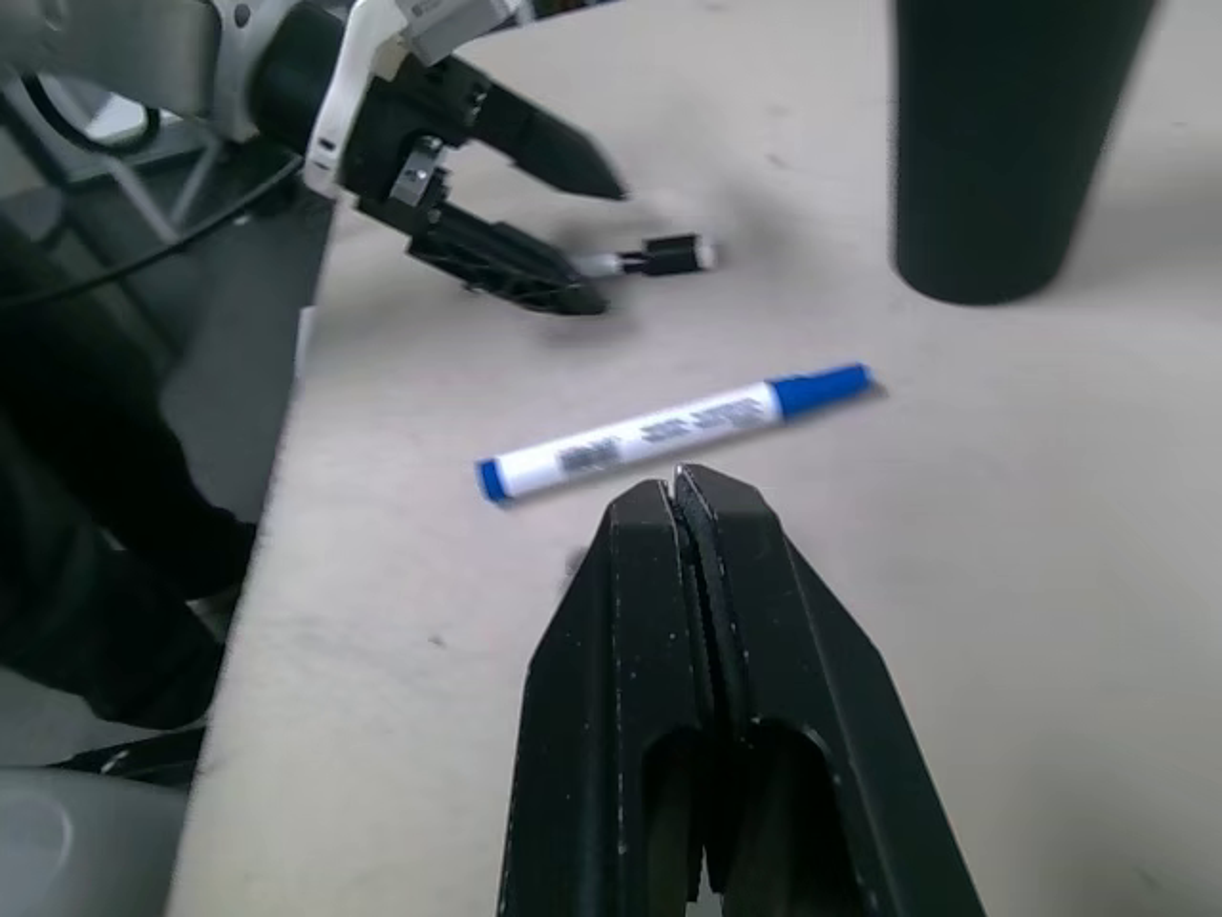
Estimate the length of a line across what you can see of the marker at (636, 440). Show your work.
Actual span ≈ 12.5 cm
Opposite edges: (480, 484), (870, 376)
Apparent span = √((870 - 480)² + (484 - 376)²) = 405 px
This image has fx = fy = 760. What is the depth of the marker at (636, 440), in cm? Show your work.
Distance from the camera = focal length · actual span / apparent span = 760 · 12.5 / 405 = 23.5 cm
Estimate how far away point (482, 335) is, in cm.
29.7
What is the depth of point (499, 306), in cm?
30.9
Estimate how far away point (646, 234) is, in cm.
32.7
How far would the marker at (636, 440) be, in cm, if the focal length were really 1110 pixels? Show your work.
Distance from the camera = focal length · actual span / apparent span = 1110 · 12.5 / 405 = 34.3 cm
